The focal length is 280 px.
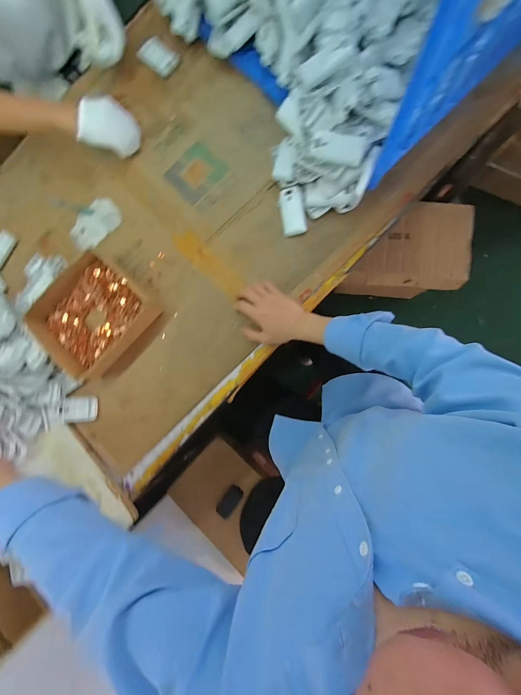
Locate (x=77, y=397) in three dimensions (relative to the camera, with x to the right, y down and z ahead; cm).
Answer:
(-39.1, 10.8, 60.4)

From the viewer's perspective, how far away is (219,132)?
601 mm

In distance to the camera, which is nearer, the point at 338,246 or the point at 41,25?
the point at 338,246

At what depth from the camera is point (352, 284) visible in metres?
1.058

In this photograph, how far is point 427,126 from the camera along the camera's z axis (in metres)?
0.517

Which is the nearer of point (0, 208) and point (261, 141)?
point (261, 141)

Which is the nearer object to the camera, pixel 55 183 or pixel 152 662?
pixel 152 662

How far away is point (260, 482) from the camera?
92.0 centimetres

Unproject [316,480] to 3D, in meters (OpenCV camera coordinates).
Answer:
(0.075, 0.176, 0.375)

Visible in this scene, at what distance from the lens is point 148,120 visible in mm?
630

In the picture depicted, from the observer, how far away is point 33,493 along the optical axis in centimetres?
41.0

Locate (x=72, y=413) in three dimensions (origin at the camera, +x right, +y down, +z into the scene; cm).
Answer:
(-40.4, 14.1, 60.7)

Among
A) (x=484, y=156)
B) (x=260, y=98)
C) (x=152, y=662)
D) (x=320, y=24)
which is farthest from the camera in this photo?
(x=484, y=156)

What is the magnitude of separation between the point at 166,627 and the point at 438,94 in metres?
0.796

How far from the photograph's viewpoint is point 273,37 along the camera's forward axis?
0.542 m

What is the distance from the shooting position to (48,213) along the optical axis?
648 millimetres

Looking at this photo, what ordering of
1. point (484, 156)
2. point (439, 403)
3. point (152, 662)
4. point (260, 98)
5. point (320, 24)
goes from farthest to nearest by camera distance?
point (484, 156)
point (260, 98)
point (320, 24)
point (439, 403)
point (152, 662)

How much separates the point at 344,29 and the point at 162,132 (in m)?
0.393

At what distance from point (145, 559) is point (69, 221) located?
0.699 meters

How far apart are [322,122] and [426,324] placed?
1.005 metres

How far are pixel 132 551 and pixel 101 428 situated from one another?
1.082ft

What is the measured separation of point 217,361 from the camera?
0.597 meters

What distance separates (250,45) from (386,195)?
16.27 inches
